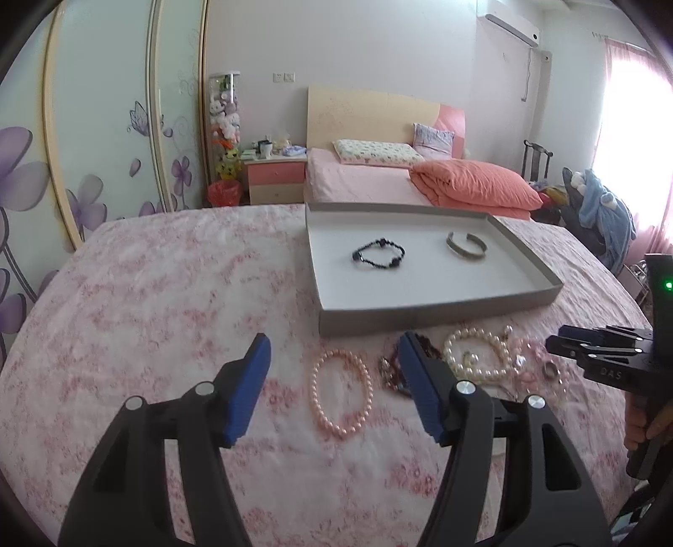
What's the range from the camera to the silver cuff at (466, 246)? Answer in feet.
1.2 ft
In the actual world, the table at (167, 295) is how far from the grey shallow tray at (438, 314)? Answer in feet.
0.9 ft
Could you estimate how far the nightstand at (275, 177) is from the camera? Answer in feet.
5.9 ft
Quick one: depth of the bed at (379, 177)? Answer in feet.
5.0 ft
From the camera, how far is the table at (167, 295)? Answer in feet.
0.8 ft
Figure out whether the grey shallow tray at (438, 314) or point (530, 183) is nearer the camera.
the grey shallow tray at (438, 314)
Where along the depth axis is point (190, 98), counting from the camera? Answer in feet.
4.4 ft
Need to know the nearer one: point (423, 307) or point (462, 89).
point (423, 307)
